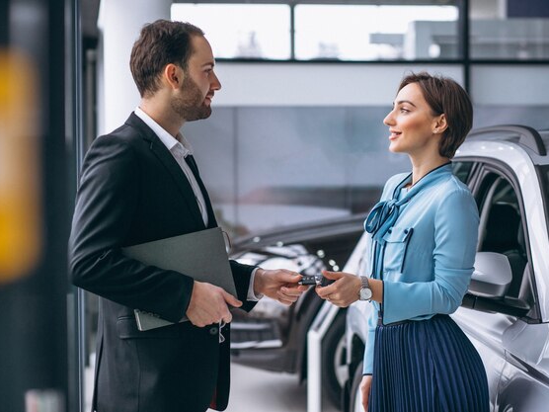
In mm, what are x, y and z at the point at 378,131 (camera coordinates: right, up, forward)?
(953, 677, 7695)

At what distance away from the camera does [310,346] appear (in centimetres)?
420

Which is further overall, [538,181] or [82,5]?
[82,5]

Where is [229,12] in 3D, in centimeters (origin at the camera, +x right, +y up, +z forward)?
(-40, 174, 759)

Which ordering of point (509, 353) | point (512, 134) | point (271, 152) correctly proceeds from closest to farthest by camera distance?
point (509, 353) → point (512, 134) → point (271, 152)

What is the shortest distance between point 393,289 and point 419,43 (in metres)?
6.00

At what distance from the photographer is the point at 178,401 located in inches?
78.7

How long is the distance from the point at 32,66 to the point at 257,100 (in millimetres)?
5691

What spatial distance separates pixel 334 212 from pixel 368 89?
1.17 meters

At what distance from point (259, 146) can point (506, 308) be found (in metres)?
5.36

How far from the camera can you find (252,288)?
2331 mm

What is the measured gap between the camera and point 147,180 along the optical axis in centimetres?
197

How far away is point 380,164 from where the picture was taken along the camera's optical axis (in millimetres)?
7722

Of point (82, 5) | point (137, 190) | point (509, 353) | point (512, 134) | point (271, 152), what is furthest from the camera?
point (271, 152)

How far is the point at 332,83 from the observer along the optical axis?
7.67 metres

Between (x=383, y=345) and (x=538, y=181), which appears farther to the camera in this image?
(x=538, y=181)

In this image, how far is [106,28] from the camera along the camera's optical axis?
362 cm

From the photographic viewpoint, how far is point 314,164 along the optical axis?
25.3 feet

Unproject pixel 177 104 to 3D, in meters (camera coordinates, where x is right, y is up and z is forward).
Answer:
(-0.24, 0.26, 2.12)

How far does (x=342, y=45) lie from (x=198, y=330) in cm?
597

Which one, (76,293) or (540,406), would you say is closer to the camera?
(540,406)

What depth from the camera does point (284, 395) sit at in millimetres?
5586

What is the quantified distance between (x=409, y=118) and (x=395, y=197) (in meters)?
0.23
